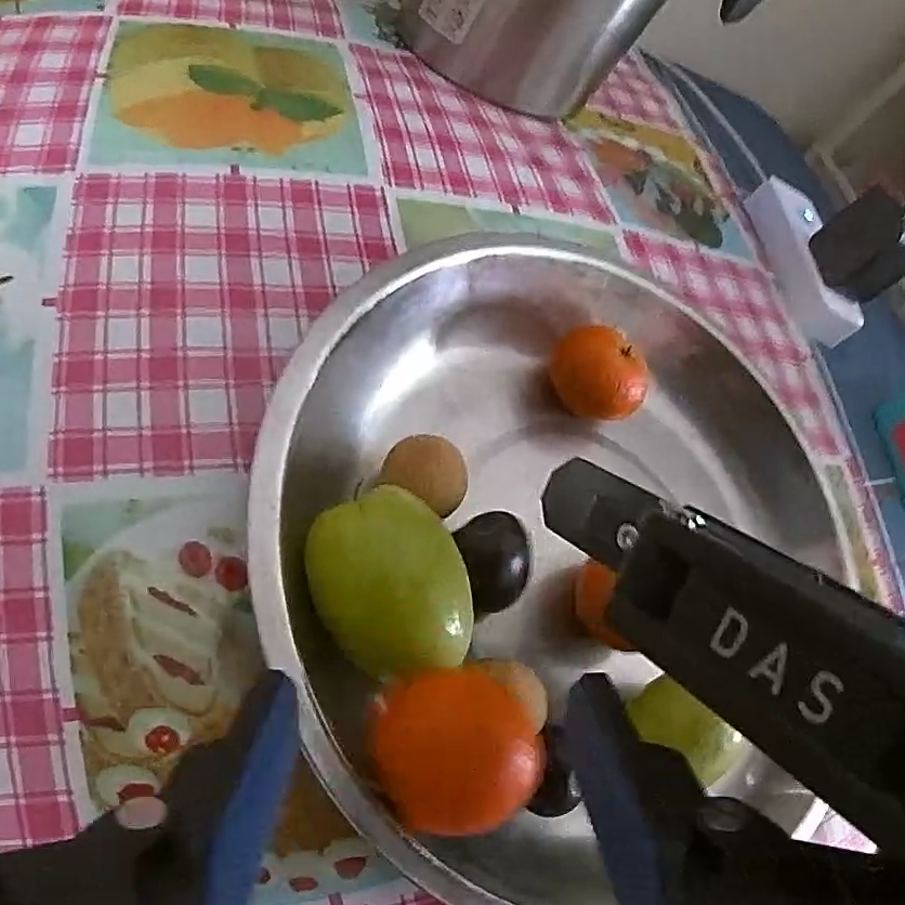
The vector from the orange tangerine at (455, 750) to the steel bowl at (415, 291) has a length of 13.2 centimetres.
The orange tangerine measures 4.3 centimetres across.
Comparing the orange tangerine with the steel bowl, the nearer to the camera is the orange tangerine.
